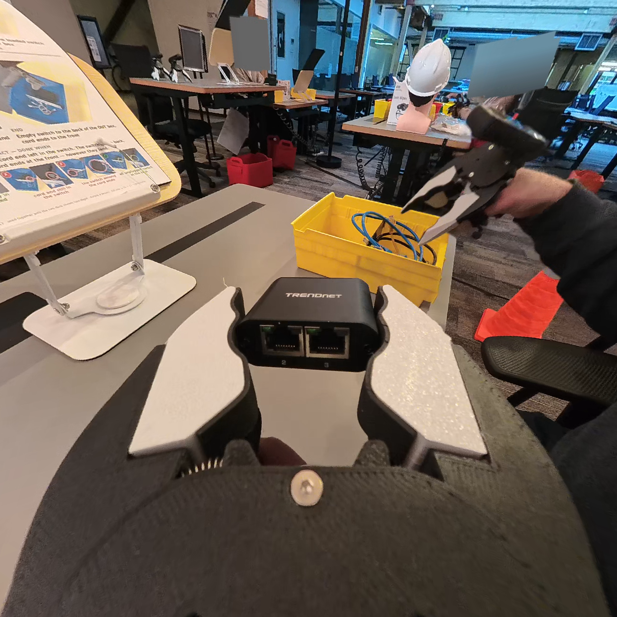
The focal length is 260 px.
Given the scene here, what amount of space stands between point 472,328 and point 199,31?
364.1 centimetres

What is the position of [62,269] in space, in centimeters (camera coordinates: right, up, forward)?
(-48.8, 7.8, 51.5)

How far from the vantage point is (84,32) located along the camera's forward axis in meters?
2.046

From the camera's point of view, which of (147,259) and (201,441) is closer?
(201,441)

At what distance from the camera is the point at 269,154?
133.91 inches

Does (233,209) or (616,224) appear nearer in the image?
(616,224)

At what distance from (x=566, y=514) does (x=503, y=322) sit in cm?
160.2

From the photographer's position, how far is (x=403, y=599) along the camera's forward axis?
0.037 metres

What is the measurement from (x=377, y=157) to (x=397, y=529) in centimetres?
494.8

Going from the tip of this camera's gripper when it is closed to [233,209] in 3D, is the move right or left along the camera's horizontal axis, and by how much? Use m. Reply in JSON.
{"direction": "left", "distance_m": 0.224}

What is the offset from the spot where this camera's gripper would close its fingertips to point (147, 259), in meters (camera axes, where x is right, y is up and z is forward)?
(-0.343, 0.095, 0.408)

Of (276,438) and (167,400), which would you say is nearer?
(167,400)

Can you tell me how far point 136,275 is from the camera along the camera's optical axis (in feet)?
1.643

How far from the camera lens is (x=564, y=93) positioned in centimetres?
172.5

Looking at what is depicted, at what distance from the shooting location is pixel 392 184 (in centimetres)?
177.1

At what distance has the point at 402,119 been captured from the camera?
1522mm

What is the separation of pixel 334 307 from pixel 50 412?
40.4 cm

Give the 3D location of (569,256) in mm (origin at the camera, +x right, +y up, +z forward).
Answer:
(360, 72, 357)

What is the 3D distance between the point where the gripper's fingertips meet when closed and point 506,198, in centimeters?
38.9

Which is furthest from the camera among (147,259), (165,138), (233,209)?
(165,138)

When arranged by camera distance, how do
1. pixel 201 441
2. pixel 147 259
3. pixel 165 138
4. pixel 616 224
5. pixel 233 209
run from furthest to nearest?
pixel 165 138 → pixel 233 209 → pixel 147 259 → pixel 616 224 → pixel 201 441

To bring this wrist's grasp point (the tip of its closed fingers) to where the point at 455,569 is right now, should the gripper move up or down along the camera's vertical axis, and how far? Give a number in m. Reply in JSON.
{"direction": "down", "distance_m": 0.051}

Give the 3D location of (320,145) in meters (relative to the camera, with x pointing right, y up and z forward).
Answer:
(0.206, 2.788, 4.416)

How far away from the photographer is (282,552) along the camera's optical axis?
0.041 metres

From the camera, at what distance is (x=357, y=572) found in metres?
0.040

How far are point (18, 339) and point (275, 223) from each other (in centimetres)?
55.6

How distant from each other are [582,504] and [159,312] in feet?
1.811
